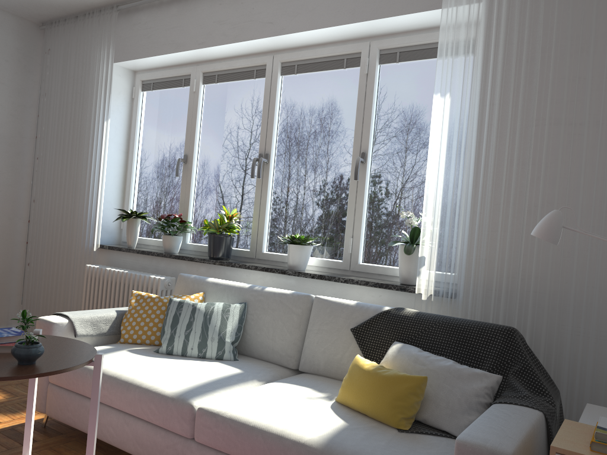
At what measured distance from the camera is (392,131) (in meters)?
3.24

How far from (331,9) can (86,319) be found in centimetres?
232

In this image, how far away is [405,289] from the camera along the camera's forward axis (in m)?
2.84

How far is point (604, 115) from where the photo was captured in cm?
233

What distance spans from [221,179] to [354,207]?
3.91ft

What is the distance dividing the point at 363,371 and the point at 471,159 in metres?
1.21

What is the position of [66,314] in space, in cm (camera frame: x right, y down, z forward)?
(-128, 42, 284)

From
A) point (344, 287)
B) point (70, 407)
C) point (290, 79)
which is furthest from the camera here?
point (290, 79)

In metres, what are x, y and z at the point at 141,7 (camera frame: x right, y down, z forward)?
(-1.30, -1.84, 4.21)

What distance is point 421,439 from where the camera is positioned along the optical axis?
1907 millimetres

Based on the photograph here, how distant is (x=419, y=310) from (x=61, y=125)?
11.6 ft

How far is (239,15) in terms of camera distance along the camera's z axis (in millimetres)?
3634

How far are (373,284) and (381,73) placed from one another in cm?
134

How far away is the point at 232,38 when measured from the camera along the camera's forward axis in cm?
366

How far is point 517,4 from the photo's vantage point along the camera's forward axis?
2543mm

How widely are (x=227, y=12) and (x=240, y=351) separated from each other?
2.35 metres

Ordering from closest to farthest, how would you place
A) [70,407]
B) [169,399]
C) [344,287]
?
[169,399] → [70,407] → [344,287]

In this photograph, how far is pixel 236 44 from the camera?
367 cm

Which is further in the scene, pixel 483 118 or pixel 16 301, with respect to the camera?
pixel 16 301

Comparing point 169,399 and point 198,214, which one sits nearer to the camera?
point 169,399

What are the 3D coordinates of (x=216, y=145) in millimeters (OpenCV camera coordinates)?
(-673, -703, 4045)

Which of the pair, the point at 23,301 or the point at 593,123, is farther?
the point at 23,301

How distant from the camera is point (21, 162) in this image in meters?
4.90
